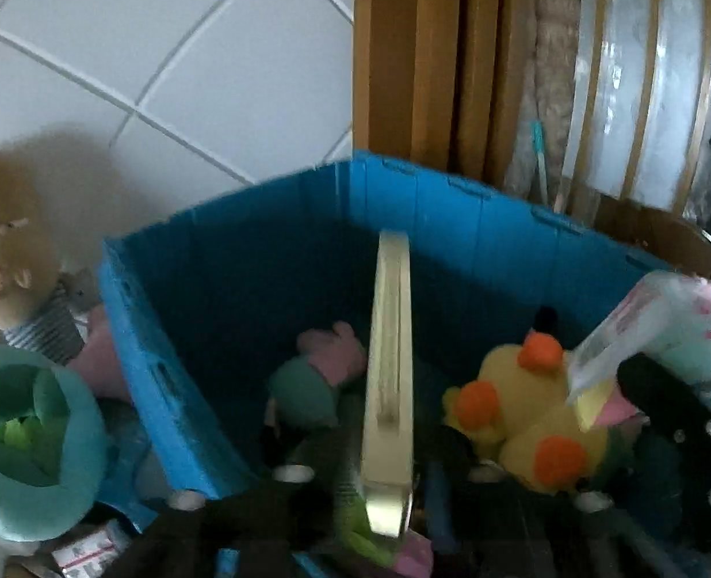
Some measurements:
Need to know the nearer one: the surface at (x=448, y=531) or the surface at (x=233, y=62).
The surface at (x=448, y=531).
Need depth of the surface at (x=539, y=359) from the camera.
10.7 in.
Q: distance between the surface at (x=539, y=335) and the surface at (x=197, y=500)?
11.4 in.
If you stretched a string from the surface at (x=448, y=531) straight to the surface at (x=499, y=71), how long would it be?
37.9 in.
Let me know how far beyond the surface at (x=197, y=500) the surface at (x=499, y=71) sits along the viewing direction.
25.8 in.
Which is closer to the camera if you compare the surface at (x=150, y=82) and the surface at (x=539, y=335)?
The surface at (x=539, y=335).
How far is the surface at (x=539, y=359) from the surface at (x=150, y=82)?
27.7 in.
